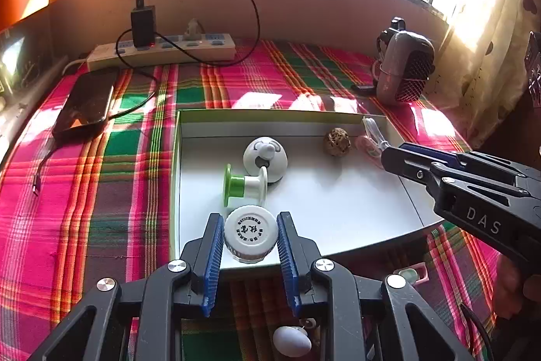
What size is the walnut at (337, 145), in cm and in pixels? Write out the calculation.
Physical size ≈ 2.9 cm
Endpoints: (337, 127), (337, 156)
Size in the image = 156 - 127 = 29 px
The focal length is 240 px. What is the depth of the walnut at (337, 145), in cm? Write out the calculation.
Distance from the camera = focal length × physical size / size in the image = 240 × 2.9 / 29 = 24.0 cm
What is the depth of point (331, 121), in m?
0.247
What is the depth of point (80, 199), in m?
0.174
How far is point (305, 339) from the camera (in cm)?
10.8
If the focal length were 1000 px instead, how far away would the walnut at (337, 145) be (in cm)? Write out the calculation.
Distance from the camera = focal length × physical size / size in the image = 1000 × 2.9 / 29 = 100.0 cm
